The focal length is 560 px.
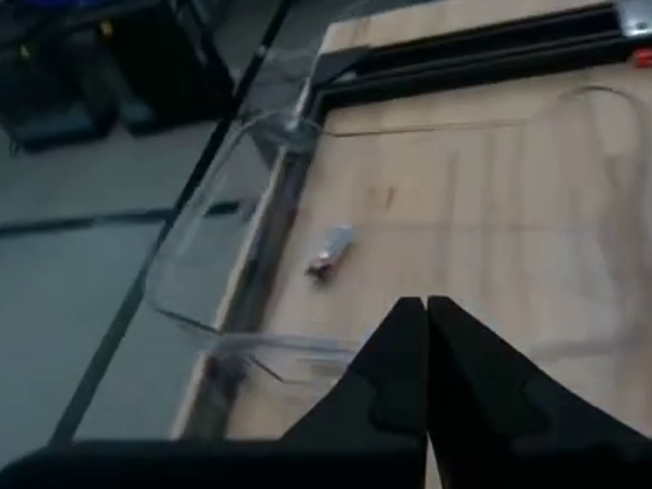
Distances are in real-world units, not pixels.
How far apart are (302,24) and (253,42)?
256 millimetres

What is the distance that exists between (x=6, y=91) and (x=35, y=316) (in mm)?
1248

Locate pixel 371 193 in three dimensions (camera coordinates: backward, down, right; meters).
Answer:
(-0.450, -0.042, 0.038)

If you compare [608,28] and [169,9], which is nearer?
[608,28]

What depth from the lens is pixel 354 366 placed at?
7.6 centimetres

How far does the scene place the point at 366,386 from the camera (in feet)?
0.228

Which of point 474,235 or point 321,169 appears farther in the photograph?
point 321,169

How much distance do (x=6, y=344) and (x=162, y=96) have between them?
1.106m

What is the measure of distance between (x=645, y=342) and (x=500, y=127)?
0.715 feet

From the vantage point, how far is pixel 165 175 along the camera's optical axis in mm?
2210

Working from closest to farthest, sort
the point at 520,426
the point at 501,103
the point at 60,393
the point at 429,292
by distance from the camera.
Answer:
1. the point at 520,426
2. the point at 429,292
3. the point at 501,103
4. the point at 60,393

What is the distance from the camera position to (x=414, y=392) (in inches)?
2.66

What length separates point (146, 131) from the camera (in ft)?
8.179

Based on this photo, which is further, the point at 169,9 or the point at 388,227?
the point at 169,9

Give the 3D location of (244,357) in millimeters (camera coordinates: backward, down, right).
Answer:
(-383, 76, -54)

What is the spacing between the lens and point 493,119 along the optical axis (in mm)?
457

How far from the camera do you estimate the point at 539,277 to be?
0.344 m

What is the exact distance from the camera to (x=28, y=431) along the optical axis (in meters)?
1.575

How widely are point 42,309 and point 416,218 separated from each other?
1814mm

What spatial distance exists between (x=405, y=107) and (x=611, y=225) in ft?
0.747

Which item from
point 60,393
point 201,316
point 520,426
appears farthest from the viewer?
point 60,393

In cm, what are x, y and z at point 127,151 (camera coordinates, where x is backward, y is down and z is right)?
(-243.9, -39.9, -84.3)

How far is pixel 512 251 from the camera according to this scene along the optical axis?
0.364 m
